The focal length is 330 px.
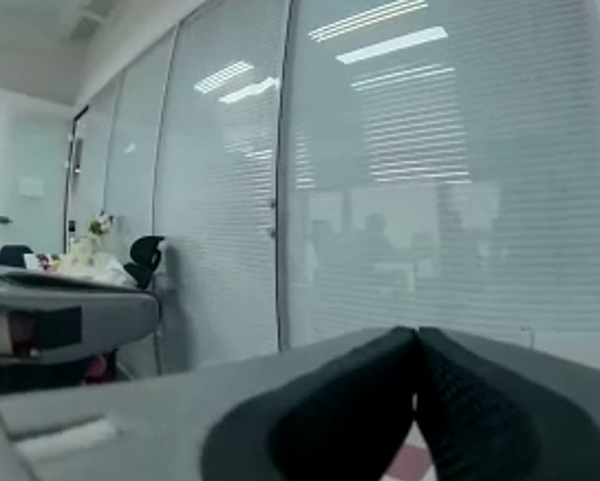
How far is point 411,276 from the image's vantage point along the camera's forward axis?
2.940ft

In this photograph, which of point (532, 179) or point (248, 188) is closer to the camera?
point (532, 179)

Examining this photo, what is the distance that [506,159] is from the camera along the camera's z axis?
26.82 inches

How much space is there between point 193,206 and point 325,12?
1099 millimetres

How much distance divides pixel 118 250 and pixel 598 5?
2968 millimetres

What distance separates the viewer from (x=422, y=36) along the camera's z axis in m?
0.824

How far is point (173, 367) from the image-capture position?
1958 millimetres

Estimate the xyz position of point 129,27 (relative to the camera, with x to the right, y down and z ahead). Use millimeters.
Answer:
(-1760, -1864, 2801)

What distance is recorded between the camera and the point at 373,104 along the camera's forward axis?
3.146 feet

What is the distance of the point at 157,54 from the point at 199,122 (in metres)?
1.016

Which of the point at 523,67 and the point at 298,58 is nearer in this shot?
the point at 523,67

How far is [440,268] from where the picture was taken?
0.832 m

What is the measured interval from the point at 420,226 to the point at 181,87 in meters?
1.666

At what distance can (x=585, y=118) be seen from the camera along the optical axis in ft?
1.738

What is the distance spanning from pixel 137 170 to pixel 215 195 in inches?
40.26

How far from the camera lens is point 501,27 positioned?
0.648m

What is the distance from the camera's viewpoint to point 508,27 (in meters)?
0.635

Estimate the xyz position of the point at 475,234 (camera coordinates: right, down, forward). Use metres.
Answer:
(0.429, 0.000, 0.754)

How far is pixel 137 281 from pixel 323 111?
120.0cm

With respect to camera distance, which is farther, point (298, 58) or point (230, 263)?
point (230, 263)

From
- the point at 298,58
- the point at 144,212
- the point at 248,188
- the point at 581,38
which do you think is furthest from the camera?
the point at 144,212

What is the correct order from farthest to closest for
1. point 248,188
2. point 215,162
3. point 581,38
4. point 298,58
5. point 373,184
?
point 215,162 → point 248,188 → point 298,58 → point 373,184 → point 581,38

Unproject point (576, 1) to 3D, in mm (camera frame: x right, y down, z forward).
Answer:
(663, -594, 491)
